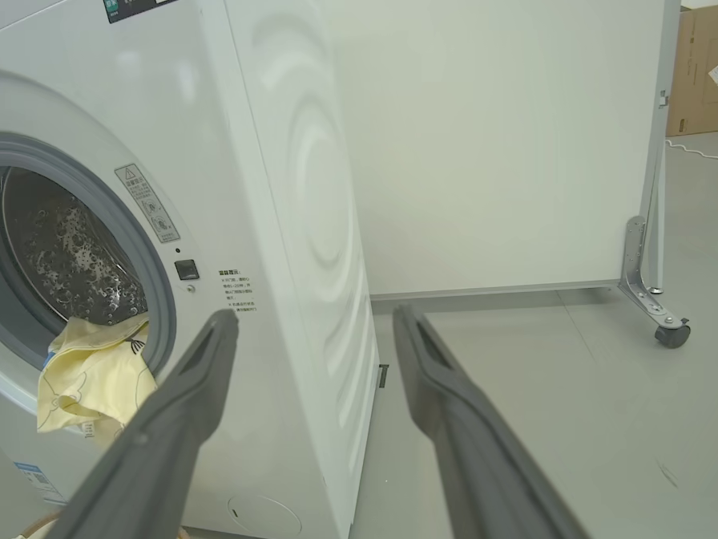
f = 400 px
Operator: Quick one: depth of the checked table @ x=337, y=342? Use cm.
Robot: Not in the image
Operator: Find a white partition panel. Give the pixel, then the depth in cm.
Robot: x=486, y=139, 93.4 centimetres
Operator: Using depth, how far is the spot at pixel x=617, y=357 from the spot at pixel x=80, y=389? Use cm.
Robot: 99.9
